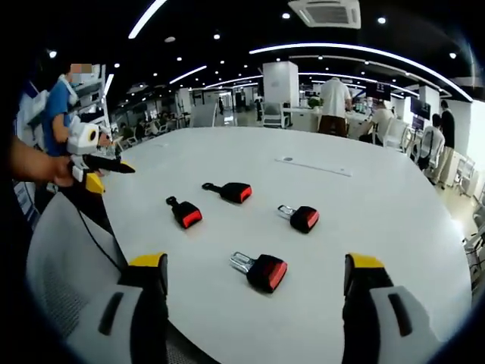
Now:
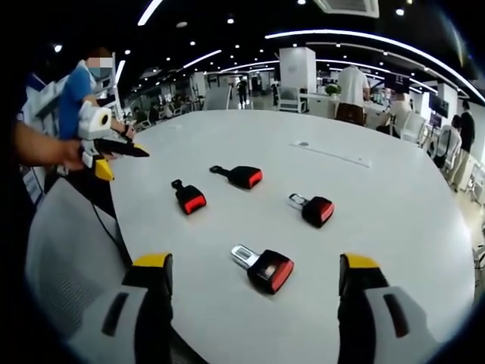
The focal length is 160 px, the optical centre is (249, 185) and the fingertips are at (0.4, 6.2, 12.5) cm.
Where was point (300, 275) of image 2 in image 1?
[294, 276]
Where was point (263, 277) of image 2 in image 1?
[261, 278]
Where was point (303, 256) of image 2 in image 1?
[295, 259]
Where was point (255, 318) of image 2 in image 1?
[255, 315]
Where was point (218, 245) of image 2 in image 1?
[217, 254]
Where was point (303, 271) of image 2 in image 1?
[296, 271]
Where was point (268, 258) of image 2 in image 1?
[264, 261]
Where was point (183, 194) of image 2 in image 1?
[179, 210]
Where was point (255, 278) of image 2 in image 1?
[253, 280]
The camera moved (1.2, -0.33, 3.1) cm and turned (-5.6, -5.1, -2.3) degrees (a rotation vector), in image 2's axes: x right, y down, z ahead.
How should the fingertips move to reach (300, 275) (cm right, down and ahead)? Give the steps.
Match in image 1: (294, 276)
Lens distortion: large, but it mostly cancels out here
Without the rotation = (294, 276) rotated by (5.6, 5.1, 2.3) degrees = (304, 260)
Disparity in y = 260 − 275 = -15 px
Pixels from centre = 260 − 185 = 75 px
Depth = (focal length × move down − pixels from centre × move ahead) / disparity = (160 × (-0.33) − 75 × 3.1) / (-15) = (-52.8 − 232.5) / (-15) = -285.3 / (-15) = 19.0 cm
Right of the camera ≈ 7.1 cm
Down from the camera ≈ 12.5 cm
From the fingertips = (right, down, depth) − fingertips = (7.1, 12.5, 19.0) − (0.4, 6.2, 12.5) = (6.7, 6.3, 6.5) cm
Between the fingers? no
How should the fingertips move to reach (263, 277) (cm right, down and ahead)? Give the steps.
Match in image 1: (261, 278)
Lens distortion: large, but it mostly cancels out here
Without the rotation = (261, 278) rotated by (5.6, 5.1, 2.3) degrees = (271, 260)
Disparity in y = 260 − 277 = -17 px
Pixels from centre = 260 − 185 = 75 px
Depth = (focal length × move down − pixels from centre × move ahead) / disparity = (160 × (-0.33) − 75 × 3.1) / (-17) = (-52.8 − 232.5) / (-17) = -285.3 / (-17) = 16.8 cm
Right of the camera ≈ 1.7 cm
Down from the camera ≈ 10.9 cm
From the fingertips = (right, down, depth) − fingertips = (1.7, 10.9, 16.8) − (0.4, 6.2, 12.5) = (1.3, 4.7, 4.3) cm
Between the fingers? no
